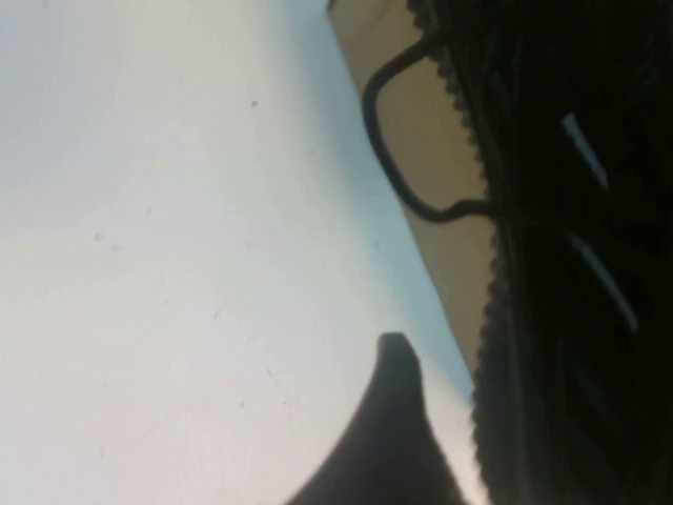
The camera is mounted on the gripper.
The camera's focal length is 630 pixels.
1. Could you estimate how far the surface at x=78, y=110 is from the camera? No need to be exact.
~15 inches
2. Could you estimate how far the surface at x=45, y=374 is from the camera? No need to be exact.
~13 inches
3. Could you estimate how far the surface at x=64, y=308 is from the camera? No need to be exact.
~14 inches
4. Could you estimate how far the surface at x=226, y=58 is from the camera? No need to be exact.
~16 inches
